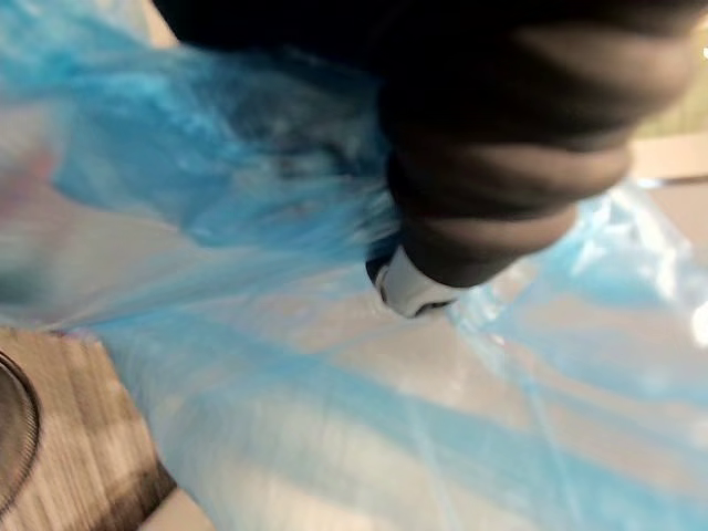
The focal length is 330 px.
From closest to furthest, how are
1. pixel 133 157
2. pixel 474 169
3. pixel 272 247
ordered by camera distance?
1. pixel 474 169
2. pixel 133 157
3. pixel 272 247

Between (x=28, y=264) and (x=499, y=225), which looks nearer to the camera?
(x=499, y=225)

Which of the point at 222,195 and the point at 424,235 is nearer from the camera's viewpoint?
the point at 424,235

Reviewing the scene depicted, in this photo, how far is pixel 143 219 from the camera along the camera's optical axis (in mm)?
120

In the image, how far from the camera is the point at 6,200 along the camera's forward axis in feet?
0.351

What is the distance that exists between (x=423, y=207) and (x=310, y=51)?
1.49 inches

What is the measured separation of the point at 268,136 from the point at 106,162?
50 millimetres

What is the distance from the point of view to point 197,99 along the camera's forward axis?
0.077 m

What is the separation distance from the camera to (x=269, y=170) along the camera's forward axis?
0.336 ft

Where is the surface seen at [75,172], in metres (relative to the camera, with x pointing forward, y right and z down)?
(0.101, -0.087, -0.031)

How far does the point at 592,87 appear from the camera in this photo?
5.1cm

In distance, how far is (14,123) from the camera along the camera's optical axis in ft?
0.250

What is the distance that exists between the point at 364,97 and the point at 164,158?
0.200 feet

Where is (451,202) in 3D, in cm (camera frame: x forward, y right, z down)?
(6.9, 1.8, -1.5)

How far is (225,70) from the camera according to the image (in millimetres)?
66

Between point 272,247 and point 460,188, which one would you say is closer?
point 460,188

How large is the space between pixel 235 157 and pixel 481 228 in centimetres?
7.1

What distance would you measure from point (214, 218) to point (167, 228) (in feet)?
0.072

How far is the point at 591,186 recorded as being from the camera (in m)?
0.065

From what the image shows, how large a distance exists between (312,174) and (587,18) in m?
0.075

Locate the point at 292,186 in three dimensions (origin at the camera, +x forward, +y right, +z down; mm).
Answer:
(108, -23, -28)

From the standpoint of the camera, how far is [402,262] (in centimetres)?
9.6

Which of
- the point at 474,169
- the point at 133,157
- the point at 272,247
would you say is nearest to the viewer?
the point at 474,169
